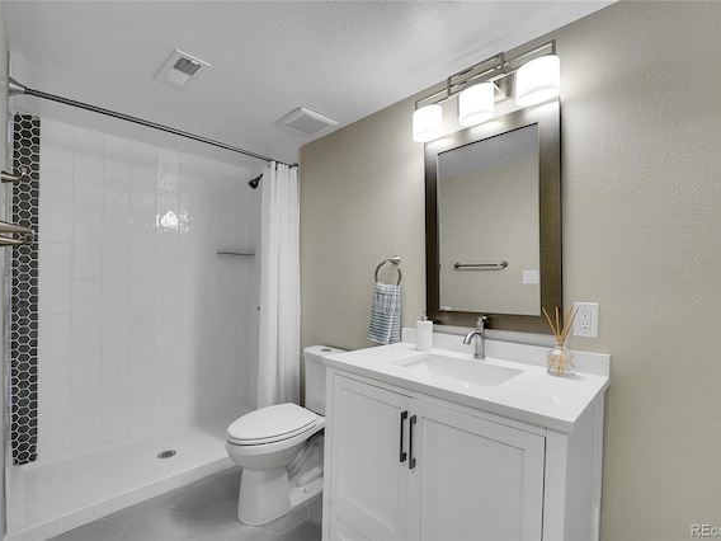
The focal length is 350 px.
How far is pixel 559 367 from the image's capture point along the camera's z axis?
1225 mm

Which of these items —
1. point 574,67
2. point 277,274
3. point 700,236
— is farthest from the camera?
point 277,274

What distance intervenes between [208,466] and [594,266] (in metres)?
2.35

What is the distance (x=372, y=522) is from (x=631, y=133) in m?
1.63

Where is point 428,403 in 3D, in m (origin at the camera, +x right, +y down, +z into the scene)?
(0.22, 0.42, 1.11)

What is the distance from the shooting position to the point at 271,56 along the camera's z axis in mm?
1570

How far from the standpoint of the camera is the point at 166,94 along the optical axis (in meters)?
1.89

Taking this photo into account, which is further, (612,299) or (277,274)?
(277,274)

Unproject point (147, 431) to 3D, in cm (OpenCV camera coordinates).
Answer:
(-154, 117, 258)

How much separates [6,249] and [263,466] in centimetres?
145

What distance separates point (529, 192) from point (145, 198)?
257 centimetres

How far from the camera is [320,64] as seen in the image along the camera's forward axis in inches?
63.7

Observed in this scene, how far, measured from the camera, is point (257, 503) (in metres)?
1.75

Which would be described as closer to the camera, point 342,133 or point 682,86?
point 682,86

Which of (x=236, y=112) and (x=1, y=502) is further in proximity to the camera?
(x=236, y=112)

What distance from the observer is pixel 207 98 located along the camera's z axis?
1.93 meters

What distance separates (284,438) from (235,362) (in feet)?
4.93

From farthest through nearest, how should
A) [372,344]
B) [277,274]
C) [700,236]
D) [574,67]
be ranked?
[277,274] > [372,344] > [574,67] > [700,236]

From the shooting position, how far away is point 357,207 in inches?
84.5

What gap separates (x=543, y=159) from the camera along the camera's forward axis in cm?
137

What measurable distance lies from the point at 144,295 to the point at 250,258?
2.87ft

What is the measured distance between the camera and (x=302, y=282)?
2538 millimetres

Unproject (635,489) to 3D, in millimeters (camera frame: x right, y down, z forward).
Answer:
(915, 729, 1148)
